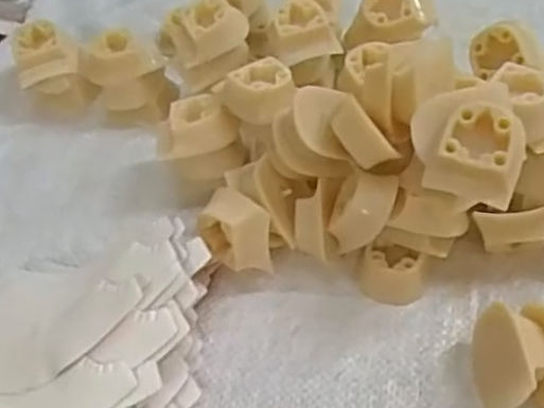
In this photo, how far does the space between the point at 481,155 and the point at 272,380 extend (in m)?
0.143

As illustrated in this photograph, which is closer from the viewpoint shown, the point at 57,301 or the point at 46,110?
the point at 57,301

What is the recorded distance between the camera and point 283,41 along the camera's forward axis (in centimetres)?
41.1

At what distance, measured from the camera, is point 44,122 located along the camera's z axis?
1.542 feet

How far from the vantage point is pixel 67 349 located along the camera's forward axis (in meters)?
0.318

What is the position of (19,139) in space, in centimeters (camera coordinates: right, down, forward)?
(-16.2, -4.2, 45.9)

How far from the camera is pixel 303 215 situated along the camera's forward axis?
1.168 ft

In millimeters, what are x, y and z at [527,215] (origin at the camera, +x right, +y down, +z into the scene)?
(126, 6, 343)

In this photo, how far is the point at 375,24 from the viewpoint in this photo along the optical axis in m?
0.429

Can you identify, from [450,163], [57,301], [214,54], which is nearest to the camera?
[450,163]

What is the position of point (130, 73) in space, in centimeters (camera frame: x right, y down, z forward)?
(-8.8, -8.2, 44.2)

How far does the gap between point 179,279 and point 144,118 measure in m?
0.165

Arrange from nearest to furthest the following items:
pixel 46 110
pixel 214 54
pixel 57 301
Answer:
pixel 57 301, pixel 214 54, pixel 46 110

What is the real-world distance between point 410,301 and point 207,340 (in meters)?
0.104

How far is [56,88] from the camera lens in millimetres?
465

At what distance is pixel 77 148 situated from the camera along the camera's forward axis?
17.77 inches

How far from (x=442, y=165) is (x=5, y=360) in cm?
21.7

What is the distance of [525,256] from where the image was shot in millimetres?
359

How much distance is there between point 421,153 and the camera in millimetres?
320

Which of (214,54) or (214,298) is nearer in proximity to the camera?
(214,298)

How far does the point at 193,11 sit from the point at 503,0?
23.4 cm

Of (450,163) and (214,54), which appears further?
(214,54)

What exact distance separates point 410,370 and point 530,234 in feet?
0.295
